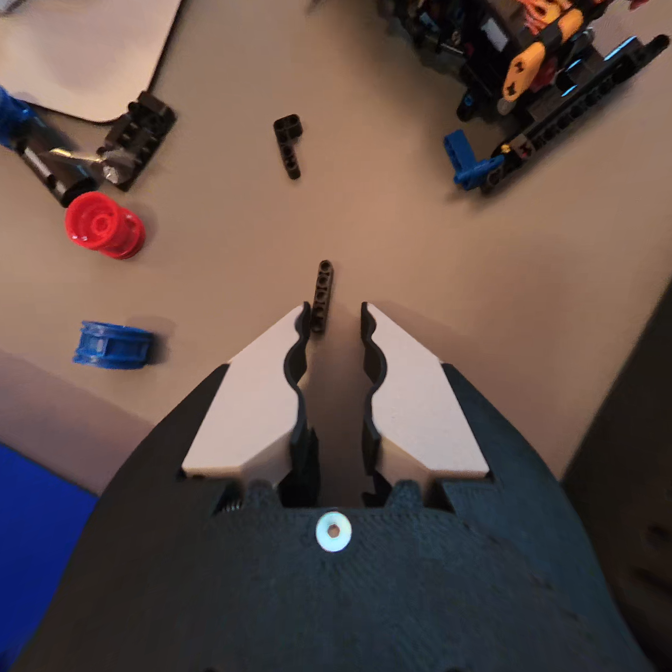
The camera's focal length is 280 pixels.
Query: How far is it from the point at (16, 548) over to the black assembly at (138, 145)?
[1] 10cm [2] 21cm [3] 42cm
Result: [2] 21cm
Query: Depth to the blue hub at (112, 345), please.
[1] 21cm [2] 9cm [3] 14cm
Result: [3] 14cm
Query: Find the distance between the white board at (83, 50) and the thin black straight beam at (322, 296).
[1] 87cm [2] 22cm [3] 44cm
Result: [2] 22cm
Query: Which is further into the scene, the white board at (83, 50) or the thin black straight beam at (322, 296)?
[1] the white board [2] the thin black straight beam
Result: [1] the white board
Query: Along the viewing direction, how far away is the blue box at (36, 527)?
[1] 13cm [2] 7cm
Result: [1] 13cm
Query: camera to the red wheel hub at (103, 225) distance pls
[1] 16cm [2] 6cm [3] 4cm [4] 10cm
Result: [1] 16cm
